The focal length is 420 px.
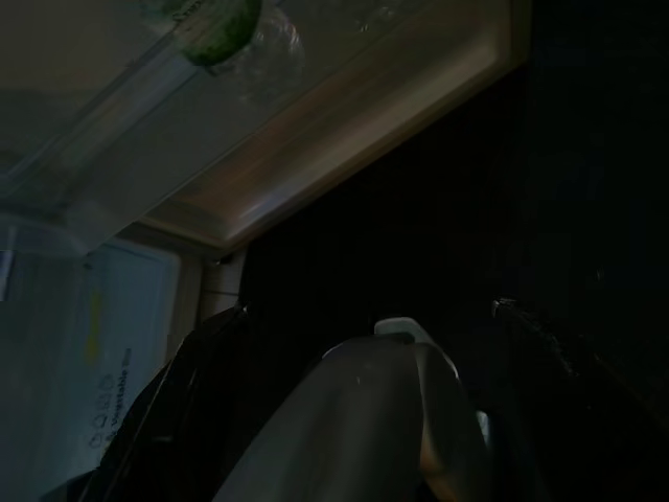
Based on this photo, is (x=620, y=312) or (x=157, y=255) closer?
(x=620, y=312)

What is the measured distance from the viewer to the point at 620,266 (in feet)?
1.39

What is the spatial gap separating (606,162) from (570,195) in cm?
4.8

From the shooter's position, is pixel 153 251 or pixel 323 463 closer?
pixel 323 463

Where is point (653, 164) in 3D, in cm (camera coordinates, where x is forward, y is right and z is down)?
(42.6, 32.5, -8.3)

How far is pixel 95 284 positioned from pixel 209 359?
598mm

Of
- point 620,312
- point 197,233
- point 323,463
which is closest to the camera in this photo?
point 323,463

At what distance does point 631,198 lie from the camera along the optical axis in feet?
1.40

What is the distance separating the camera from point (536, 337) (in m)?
0.09

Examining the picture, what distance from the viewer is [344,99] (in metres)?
0.49

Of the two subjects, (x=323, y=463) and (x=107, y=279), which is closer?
(x=323, y=463)

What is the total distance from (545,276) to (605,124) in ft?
0.58

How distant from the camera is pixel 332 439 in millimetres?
136

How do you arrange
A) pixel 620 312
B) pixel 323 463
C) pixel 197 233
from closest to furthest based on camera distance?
1. pixel 323 463
2. pixel 620 312
3. pixel 197 233

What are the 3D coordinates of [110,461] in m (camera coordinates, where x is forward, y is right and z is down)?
(0.064, -0.035, 0.033)

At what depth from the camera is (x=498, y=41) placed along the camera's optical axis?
0.47 metres

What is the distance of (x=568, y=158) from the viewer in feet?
1.50

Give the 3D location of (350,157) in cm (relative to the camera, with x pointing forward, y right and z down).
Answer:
(55.1, 2.1, -11.7)

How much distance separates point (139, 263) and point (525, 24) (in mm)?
581

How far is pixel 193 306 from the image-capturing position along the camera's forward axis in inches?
25.39

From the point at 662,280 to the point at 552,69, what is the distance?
258 millimetres

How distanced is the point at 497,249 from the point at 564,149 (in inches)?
5.21

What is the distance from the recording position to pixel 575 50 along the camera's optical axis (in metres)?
0.47
